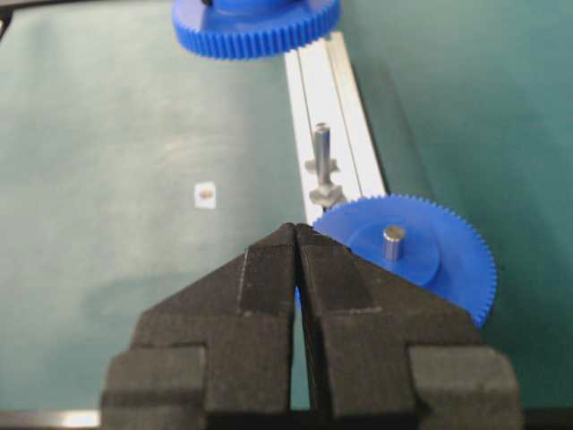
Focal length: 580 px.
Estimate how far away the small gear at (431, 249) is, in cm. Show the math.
Physical span ≈ 10.5 cm
Endpoints: (353, 202), (495, 287)
Span in pixels = sqrt((495 - 353)^2 + (287 - 202)^2) = 165 px
Depth = focal length * physical span / span in pixels = 580 * 10.5 / 165 = 36.9 cm
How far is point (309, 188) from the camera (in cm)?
44.8
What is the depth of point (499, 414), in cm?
7.6
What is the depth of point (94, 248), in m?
0.450
